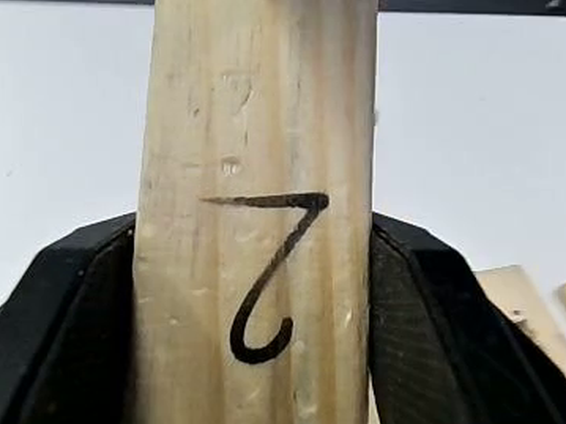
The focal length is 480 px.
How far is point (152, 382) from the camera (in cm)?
7.8
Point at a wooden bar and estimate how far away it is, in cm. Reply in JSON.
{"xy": [246, 412], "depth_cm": 7.7}
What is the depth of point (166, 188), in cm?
8.2
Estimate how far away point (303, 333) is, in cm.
7.9
